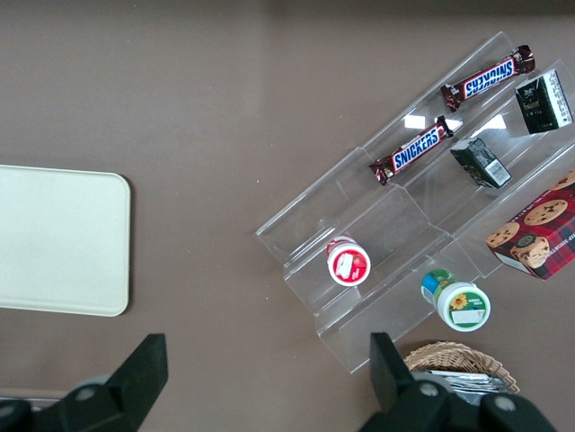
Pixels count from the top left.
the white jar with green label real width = 4.7 centimetres
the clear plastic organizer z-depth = 59.8 centimetres
